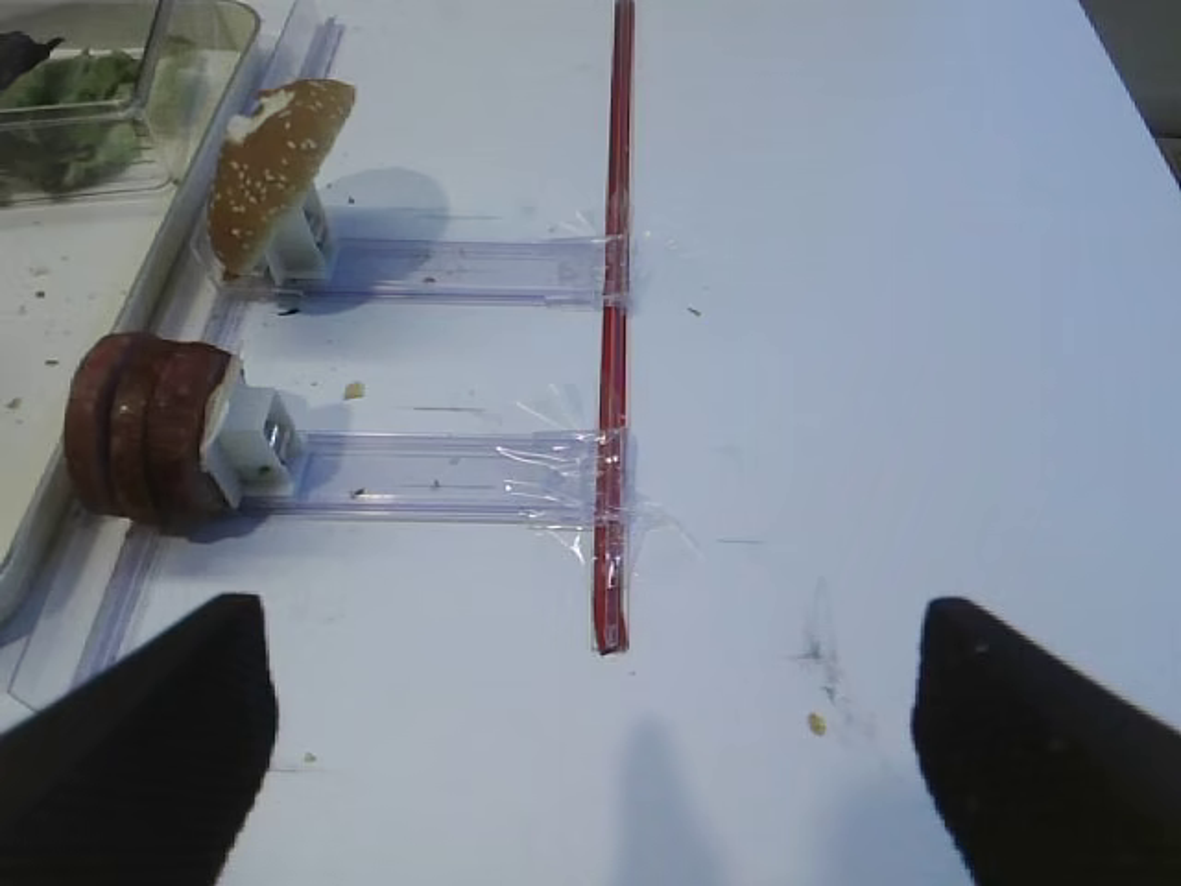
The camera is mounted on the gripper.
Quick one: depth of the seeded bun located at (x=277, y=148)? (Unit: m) 0.325
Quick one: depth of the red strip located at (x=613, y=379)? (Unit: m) 0.366
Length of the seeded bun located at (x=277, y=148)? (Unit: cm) 7.6
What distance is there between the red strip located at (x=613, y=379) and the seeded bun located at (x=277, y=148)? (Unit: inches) 6.0
